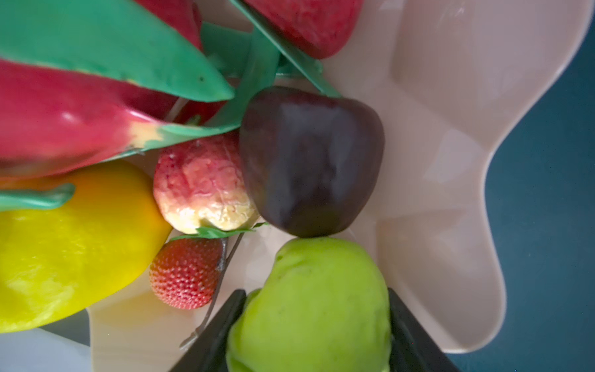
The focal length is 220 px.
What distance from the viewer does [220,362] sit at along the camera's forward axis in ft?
0.263

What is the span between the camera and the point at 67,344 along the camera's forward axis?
214 millimetres

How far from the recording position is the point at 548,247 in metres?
0.124

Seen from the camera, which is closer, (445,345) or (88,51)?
(88,51)

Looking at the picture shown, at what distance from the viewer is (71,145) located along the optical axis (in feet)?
0.213

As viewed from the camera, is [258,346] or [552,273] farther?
[552,273]

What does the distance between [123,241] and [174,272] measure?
2.9 cm

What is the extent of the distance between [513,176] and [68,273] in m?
0.219

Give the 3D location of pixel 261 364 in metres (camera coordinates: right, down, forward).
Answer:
(-0.010, 0.048, 0.068)

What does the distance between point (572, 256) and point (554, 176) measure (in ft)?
0.161

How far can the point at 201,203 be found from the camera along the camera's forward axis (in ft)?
0.346

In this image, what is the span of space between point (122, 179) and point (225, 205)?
0.177 ft

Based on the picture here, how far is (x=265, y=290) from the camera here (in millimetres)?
76

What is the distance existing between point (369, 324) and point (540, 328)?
0.517ft

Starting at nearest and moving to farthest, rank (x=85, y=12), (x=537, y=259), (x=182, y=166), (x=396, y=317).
(x=85, y=12) < (x=396, y=317) < (x=182, y=166) < (x=537, y=259)

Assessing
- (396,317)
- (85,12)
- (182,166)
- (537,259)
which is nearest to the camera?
(85,12)

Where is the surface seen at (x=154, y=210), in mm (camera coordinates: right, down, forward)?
(-74, 12, 120)

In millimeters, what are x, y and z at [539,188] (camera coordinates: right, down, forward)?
(136, 1, 117)

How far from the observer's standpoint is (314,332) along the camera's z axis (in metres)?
0.067

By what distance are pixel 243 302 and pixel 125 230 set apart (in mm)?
66

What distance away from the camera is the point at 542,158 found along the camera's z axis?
112 millimetres

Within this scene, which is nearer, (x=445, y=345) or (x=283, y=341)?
(x=283, y=341)

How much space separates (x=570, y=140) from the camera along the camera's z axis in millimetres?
107
